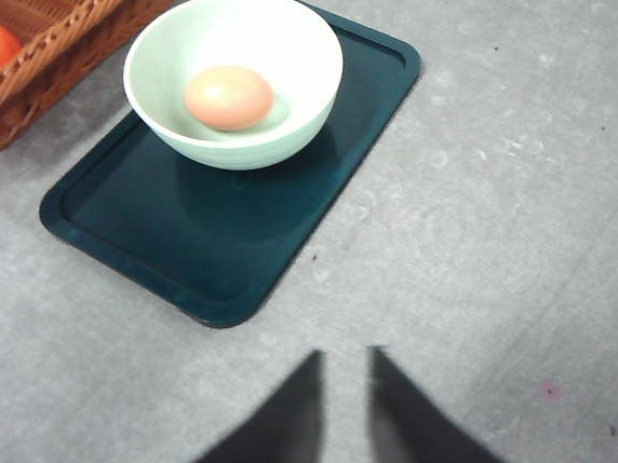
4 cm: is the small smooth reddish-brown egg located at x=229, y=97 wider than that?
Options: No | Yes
Yes
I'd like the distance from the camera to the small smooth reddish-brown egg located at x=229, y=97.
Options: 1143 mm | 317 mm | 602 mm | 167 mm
317 mm
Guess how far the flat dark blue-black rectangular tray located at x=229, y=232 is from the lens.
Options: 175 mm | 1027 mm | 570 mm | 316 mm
316 mm
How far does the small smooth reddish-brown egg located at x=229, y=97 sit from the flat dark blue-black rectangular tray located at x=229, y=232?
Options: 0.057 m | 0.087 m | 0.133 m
0.087 m
